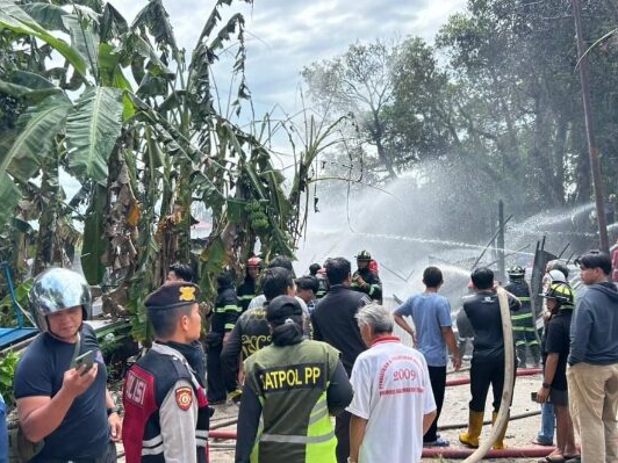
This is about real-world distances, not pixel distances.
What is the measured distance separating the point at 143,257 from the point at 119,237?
0.41 metres

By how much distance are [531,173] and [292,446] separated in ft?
92.5

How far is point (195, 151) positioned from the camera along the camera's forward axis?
32.7ft

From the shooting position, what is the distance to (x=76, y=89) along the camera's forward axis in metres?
11.3

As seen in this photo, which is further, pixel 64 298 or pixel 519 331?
pixel 519 331

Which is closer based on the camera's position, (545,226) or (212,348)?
(212,348)

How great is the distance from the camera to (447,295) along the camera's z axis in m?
16.6

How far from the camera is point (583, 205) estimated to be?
28550 millimetres

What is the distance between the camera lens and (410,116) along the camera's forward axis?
101 ft

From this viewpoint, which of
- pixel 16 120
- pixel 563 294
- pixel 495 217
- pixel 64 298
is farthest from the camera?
pixel 495 217

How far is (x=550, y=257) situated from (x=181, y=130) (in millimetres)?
6363

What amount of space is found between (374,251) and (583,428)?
2475 centimetres

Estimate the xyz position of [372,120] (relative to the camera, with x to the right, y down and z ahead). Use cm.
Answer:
(282, -496, 3196)

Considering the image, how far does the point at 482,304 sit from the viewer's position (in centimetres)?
667

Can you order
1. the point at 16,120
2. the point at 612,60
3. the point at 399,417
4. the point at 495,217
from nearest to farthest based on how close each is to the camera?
the point at 399,417
the point at 16,120
the point at 612,60
the point at 495,217

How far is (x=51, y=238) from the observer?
37.9 feet

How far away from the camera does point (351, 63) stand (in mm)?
33049

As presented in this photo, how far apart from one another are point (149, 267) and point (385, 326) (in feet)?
19.4

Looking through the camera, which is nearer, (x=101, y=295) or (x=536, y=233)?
(x=101, y=295)

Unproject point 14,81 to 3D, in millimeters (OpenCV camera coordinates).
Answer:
(-3648, -1858, 9054)

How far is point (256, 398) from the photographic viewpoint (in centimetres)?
358

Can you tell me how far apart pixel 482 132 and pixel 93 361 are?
29285 mm

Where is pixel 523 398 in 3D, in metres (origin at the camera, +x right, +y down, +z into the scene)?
(2.71, 2.12, 9.05)
